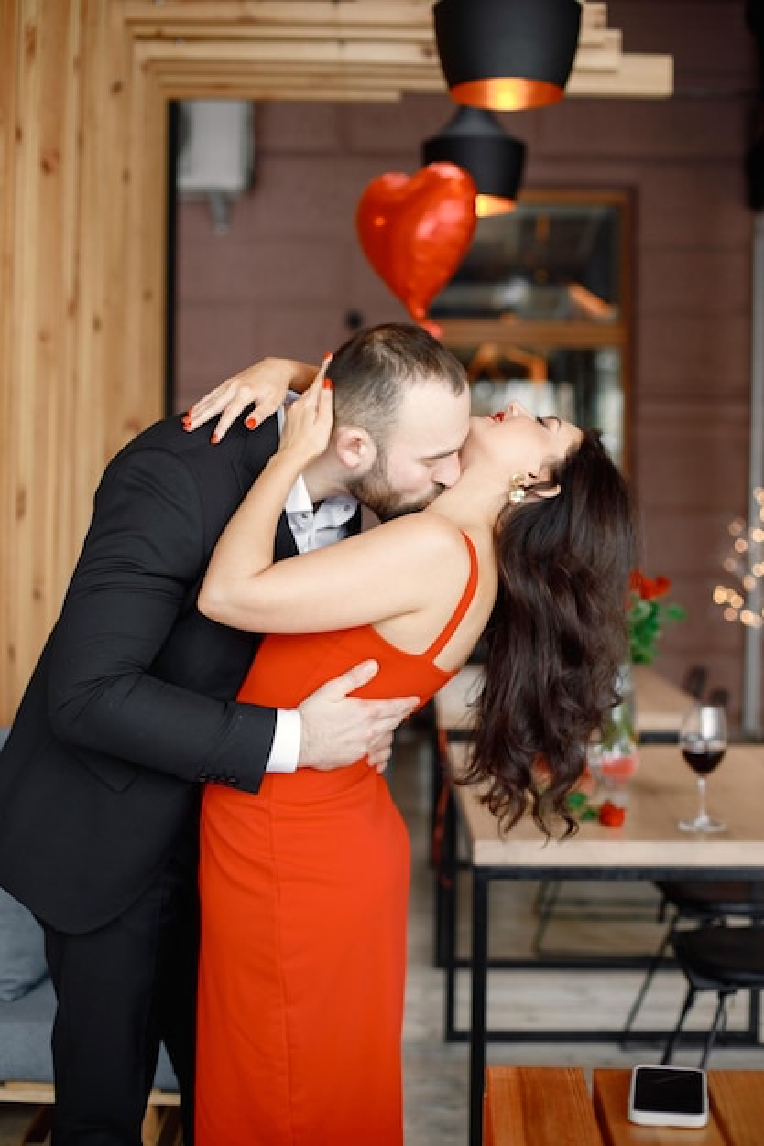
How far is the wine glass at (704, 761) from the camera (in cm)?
298.2
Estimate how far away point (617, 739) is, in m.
3.148
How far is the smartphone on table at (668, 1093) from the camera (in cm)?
195.3
